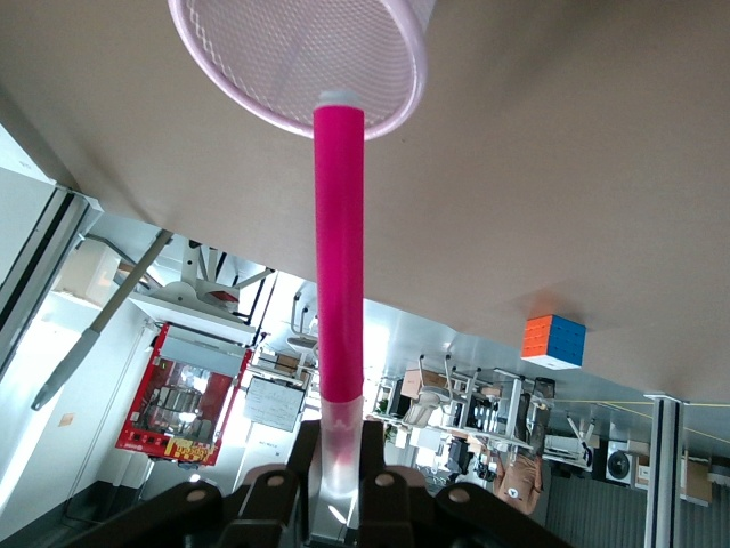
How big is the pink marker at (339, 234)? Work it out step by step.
Physical span ~ 12.8 cm
Edge pixels: (339, 93), (339, 496)
Span in pixels = 496 - 93 = 403 px
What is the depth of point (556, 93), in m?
0.25
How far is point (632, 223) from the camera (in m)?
0.35
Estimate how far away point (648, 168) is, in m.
0.29
